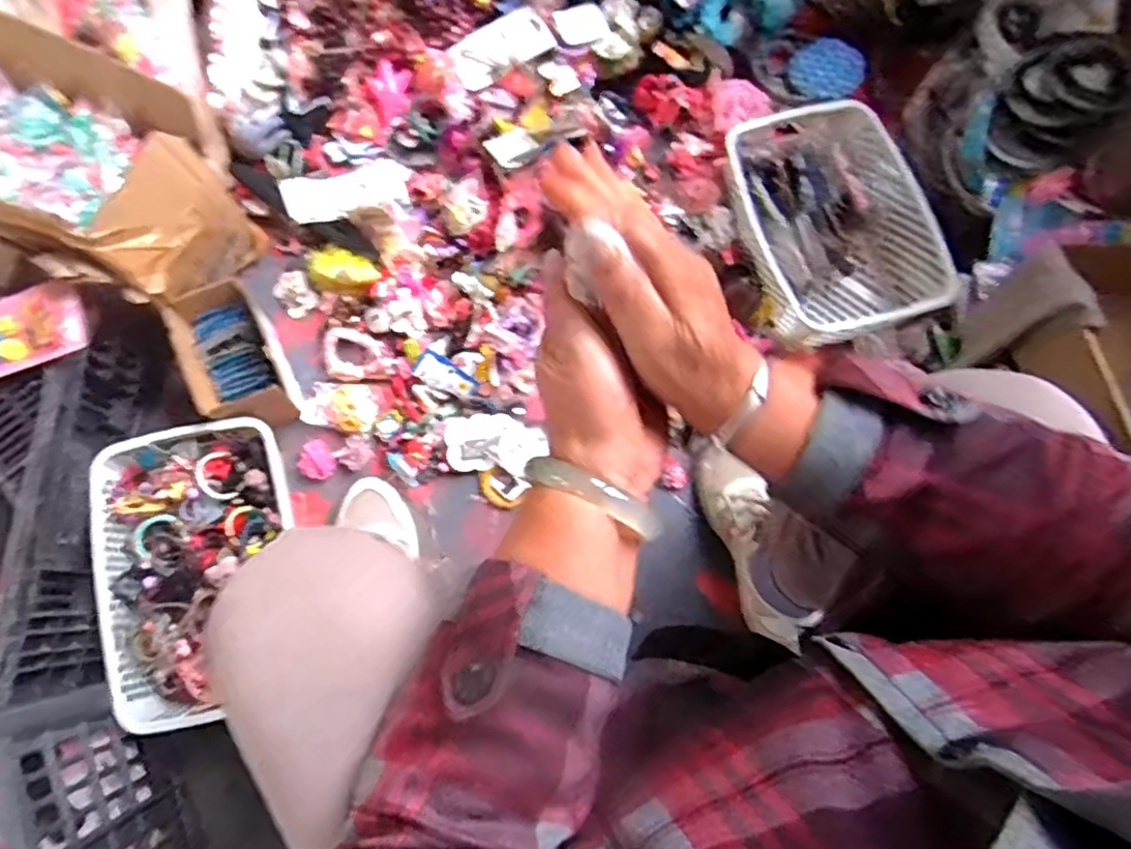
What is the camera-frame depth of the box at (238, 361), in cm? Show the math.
Edge pixels: (212, 285), (273, 426)
Physical span across the line of sight ≈ 17.9 cm
Span in the image = √((273 − 212)² + (426 − 285)²) = 154 px
Focal length ≈ 690 px
Depth = focal length × physical span / span in the image = 690 × 17.9 / 154 = 80.2 cm
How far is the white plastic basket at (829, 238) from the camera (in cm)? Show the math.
Edge pixels: (800, 106), (876, 331)
Physical span across the line of sight ≈ 30.2 cm
Span in the image = √((876 − 800)² + (331 − 106)²) = 237 px
Depth = focal length × physical span / span in the image = 690 × 30.2 / 237 = 87.9 cm
